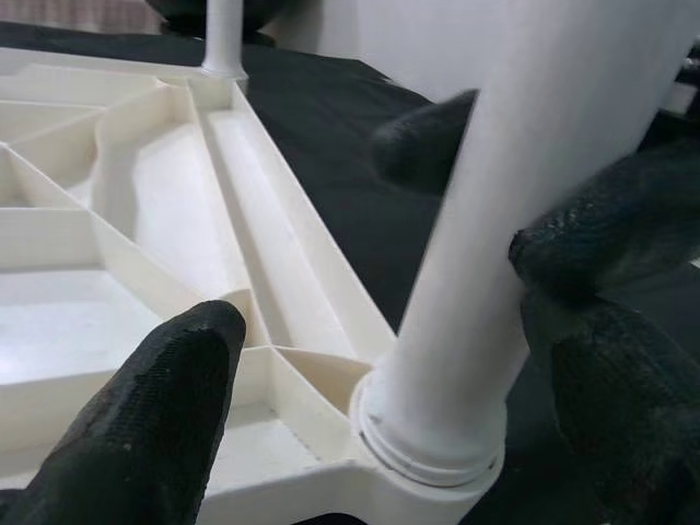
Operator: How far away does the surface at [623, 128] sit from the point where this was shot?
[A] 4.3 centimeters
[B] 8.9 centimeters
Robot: B
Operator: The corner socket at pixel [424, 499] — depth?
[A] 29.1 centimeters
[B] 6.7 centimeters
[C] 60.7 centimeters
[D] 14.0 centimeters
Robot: D
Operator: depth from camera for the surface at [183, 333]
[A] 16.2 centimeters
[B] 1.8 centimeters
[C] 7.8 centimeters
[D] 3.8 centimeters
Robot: C
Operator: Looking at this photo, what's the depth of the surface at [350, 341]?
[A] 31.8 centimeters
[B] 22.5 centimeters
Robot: B
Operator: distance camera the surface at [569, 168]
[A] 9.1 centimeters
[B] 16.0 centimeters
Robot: A
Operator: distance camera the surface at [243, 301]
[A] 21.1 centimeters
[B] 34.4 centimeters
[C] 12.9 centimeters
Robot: A
